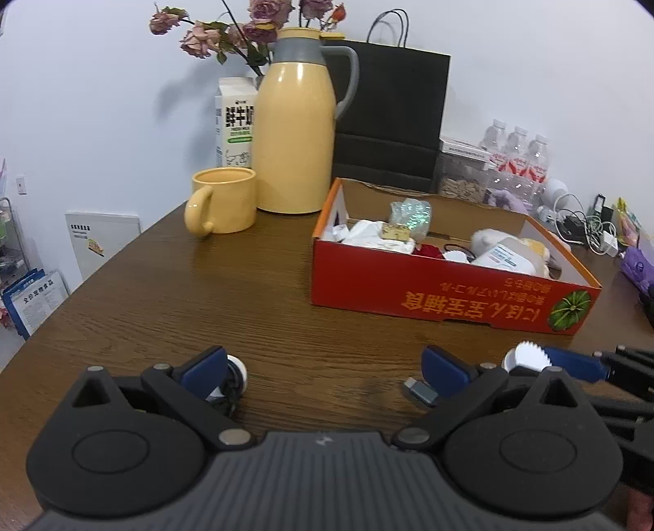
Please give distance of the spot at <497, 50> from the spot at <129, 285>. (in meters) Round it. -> 0.86 m.
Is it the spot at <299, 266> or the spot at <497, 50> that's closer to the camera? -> The spot at <299, 266>.
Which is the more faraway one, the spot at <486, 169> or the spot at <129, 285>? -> The spot at <486, 169>.
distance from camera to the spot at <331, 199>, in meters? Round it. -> 0.36 m.
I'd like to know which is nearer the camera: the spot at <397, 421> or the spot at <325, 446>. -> The spot at <325, 446>.
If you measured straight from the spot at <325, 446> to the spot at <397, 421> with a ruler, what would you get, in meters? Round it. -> 0.16 m.
